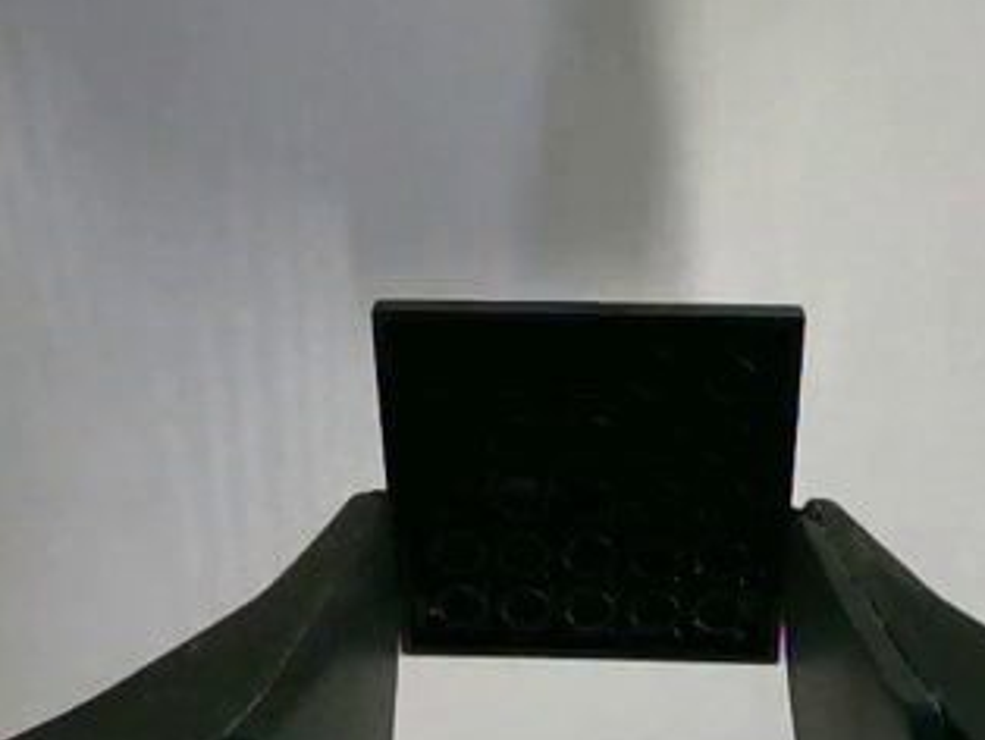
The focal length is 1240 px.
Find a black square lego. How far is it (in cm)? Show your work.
Position in the image: (588, 459)
Edge pixels: (390, 476), (788, 484)
Span in pixels = sqrt((788 - 390)^2 + (484 - 476)^2) = 398 px
True span: about 4.6 cm
Distance from the camera = focal length * true span / span in pixels = 1240 * 4.6 / 398 = 14.3 cm
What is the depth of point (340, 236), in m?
0.193
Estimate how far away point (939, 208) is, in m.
0.207
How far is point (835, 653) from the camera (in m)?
0.109
